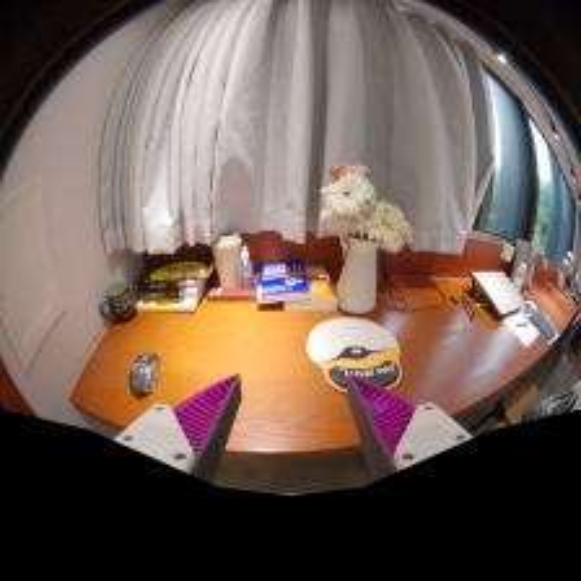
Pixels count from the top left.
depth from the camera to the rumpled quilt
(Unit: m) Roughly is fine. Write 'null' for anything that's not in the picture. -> null
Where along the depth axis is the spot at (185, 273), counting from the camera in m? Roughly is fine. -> 0.64
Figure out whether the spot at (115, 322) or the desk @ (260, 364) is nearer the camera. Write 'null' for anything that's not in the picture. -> desk @ (260, 364)
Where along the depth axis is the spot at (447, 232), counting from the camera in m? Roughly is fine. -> 0.61
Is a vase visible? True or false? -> True
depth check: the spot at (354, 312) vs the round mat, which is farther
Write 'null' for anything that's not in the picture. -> spot at (354, 312)
